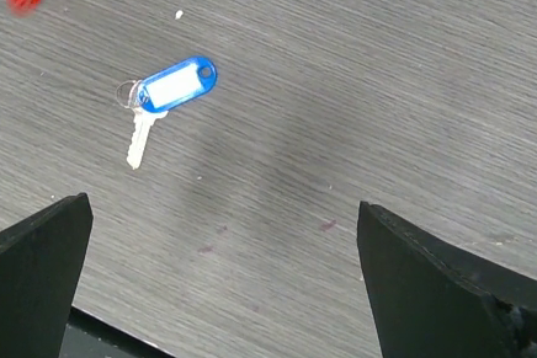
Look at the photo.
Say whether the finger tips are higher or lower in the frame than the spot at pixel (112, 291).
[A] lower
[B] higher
[B] higher
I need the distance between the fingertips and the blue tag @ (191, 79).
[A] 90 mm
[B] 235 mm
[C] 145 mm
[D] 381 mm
[C] 145 mm
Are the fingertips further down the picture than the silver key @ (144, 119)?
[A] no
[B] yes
[B] yes
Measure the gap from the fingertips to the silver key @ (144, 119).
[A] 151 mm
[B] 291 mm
[A] 151 mm
